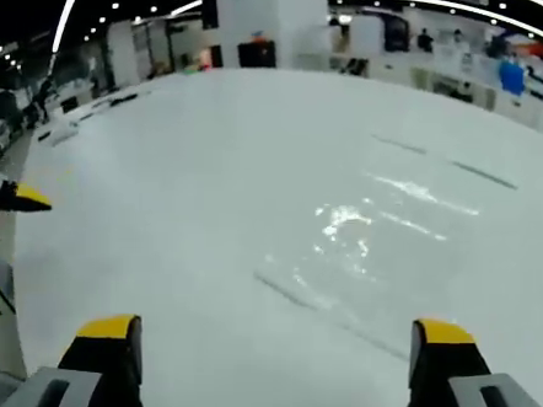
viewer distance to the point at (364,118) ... 0.465 m
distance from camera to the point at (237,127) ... 0.441 m
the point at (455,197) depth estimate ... 0.274 m
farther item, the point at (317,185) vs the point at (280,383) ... The point at (317,185)
